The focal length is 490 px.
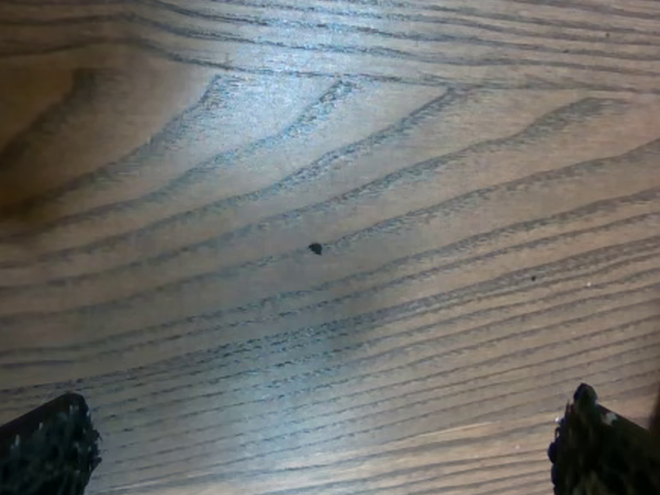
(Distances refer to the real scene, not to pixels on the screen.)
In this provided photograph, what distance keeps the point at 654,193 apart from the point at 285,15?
0.142 metres

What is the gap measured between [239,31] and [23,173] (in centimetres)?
6.1

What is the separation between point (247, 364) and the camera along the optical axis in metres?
0.147

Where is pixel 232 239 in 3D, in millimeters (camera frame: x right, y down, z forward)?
(-27, -2, 134)

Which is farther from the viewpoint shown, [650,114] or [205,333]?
[650,114]

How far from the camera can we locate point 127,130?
0.119 metres

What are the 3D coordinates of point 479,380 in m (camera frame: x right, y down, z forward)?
(0.054, 0.048, 0.176)

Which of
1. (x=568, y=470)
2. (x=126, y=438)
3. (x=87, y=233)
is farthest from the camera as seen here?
(x=126, y=438)

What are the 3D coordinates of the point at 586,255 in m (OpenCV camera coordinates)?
(0.091, 0.003, 0.172)

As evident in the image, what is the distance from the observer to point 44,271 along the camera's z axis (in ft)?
0.404

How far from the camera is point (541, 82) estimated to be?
0.146 m

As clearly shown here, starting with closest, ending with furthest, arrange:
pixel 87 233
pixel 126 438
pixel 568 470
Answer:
pixel 568 470
pixel 87 233
pixel 126 438

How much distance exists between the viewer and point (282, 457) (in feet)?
0.530

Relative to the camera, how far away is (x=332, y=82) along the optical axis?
0.424ft

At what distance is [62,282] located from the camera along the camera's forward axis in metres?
0.125

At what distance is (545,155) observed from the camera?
15.5cm

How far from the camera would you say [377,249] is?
0.486ft

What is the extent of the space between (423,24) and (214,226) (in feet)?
0.255

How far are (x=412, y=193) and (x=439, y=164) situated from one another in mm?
12

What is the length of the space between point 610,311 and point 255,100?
0.152m

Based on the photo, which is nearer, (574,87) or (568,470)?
(568,470)

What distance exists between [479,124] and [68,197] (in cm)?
11.3

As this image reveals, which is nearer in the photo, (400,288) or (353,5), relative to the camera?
(353,5)
